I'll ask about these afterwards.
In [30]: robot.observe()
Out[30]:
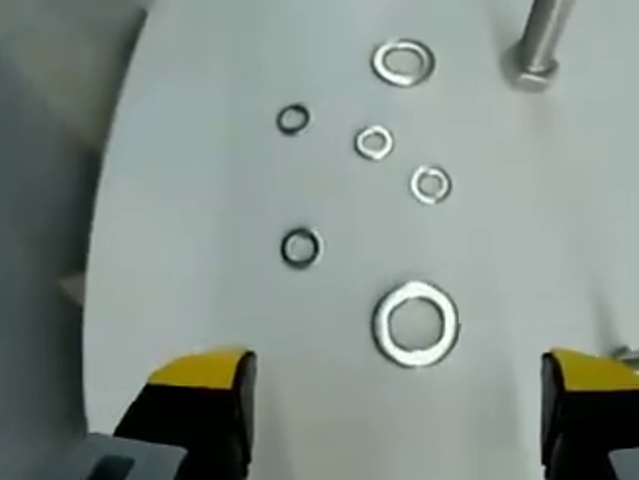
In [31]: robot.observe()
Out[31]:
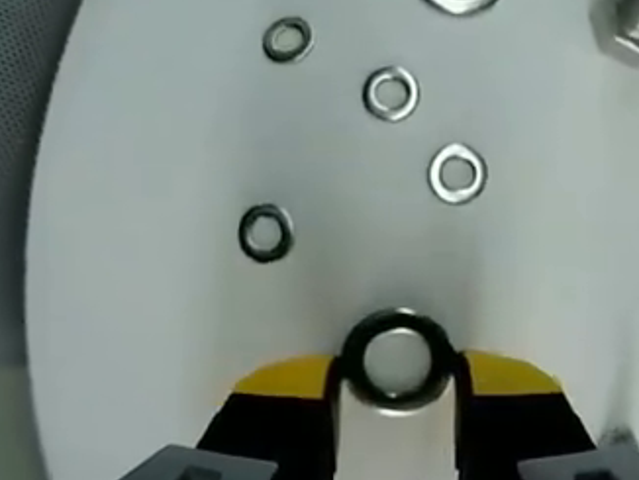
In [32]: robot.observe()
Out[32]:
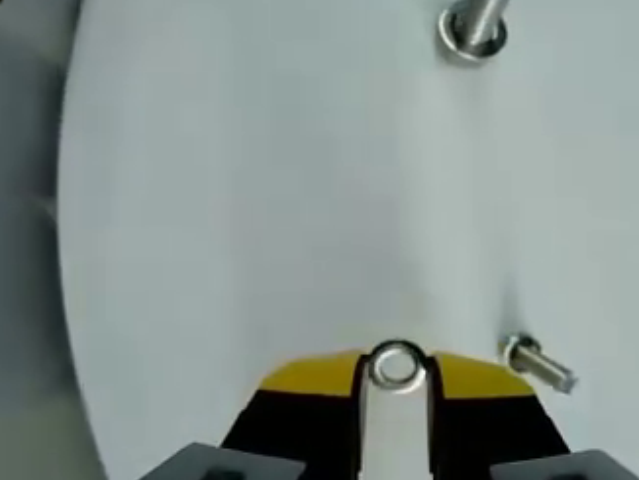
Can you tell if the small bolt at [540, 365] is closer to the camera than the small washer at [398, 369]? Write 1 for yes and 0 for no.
0

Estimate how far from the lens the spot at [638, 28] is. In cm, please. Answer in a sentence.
The depth is 17.8 centimetres.

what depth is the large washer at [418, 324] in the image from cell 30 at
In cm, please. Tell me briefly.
16.2 centimetres, roughly.

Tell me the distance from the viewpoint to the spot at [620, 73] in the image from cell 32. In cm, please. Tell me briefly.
18.0 centimetres, roughly.

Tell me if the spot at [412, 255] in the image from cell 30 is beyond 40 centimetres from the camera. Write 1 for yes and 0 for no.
0

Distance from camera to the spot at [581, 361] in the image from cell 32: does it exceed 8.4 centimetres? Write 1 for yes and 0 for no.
1

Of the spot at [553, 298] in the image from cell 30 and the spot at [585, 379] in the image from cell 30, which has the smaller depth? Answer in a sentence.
The spot at [585, 379] in the image from cell 30 is in front.

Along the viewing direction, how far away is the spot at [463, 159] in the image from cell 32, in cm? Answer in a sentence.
It's 19.1 centimetres away.

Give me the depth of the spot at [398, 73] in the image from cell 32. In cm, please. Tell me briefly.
Looks like 19.7 centimetres.

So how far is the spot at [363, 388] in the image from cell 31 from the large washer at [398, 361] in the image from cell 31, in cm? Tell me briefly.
About 1.4 centimetres.

